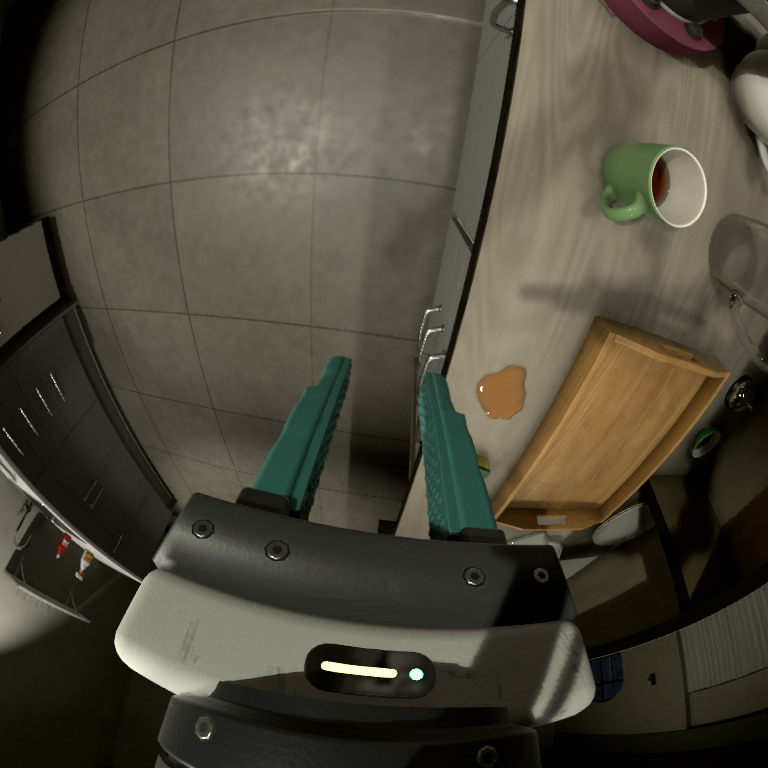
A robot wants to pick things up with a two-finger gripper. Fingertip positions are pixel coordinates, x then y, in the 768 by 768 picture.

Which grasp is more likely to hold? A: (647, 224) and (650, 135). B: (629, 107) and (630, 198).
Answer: A

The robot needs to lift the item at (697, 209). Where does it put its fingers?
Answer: [[644, 138], [660, 226]]

